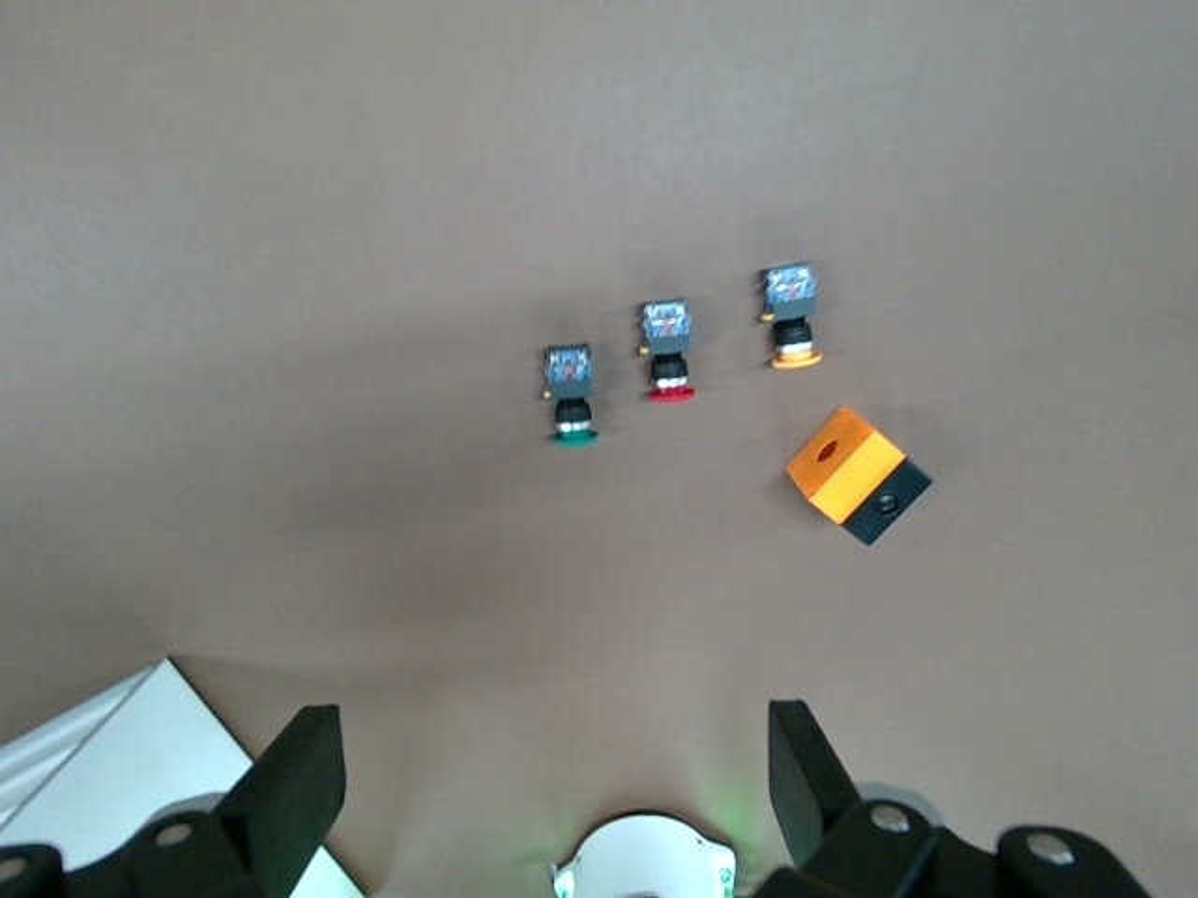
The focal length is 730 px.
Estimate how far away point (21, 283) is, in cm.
56.1
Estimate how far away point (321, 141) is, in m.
0.532
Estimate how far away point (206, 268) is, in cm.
56.0
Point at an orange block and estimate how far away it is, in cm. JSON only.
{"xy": [847, 459], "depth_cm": 53.8}
